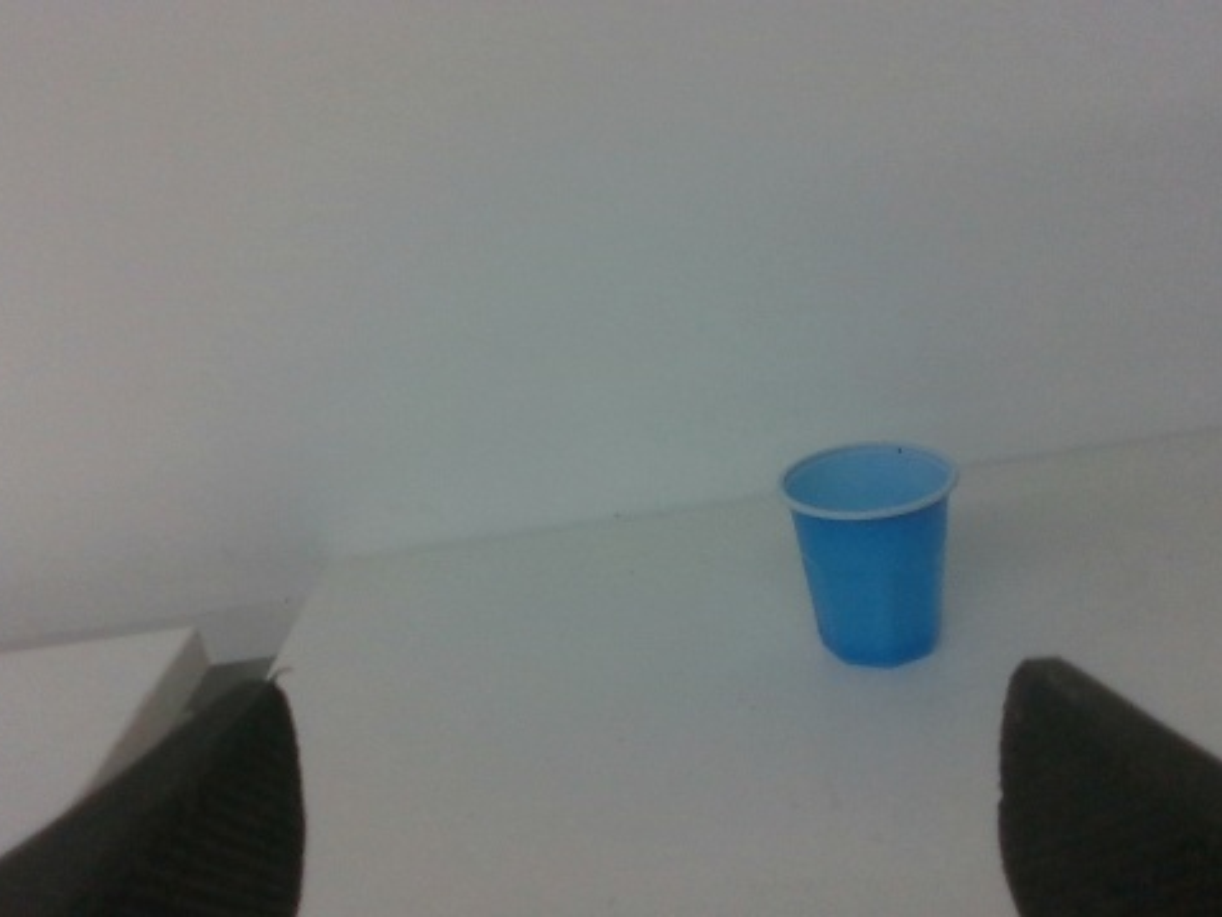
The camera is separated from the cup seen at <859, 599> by 46cm.
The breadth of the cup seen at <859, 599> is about 6cm.
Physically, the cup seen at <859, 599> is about 9cm in length.
